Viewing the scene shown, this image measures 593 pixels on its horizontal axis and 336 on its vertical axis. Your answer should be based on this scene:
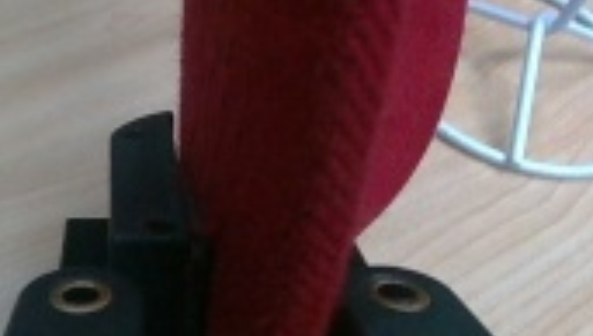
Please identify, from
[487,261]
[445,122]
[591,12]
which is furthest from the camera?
[591,12]

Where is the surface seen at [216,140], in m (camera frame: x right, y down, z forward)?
(-0.008, -0.003, 0.077)

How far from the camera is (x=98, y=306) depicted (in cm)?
7.1

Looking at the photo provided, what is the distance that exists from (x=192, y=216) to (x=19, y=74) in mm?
237

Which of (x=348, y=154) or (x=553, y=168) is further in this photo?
(x=553, y=168)

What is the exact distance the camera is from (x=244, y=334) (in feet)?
0.27

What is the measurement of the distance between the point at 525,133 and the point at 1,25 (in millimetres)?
226

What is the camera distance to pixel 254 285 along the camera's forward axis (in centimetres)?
7.8

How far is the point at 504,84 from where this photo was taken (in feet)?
1.22

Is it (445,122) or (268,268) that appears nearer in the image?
(268,268)

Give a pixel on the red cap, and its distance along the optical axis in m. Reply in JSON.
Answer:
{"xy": [320, 84], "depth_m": 0.069}

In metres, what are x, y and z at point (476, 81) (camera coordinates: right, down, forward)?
(0.079, -0.040, 0.368)

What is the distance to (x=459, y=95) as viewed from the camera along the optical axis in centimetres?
35.8

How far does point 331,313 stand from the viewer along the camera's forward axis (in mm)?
81

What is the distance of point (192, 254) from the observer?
3.19 inches

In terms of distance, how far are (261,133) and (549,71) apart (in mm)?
339

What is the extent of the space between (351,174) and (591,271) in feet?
0.88

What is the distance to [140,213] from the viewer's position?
0.275ft
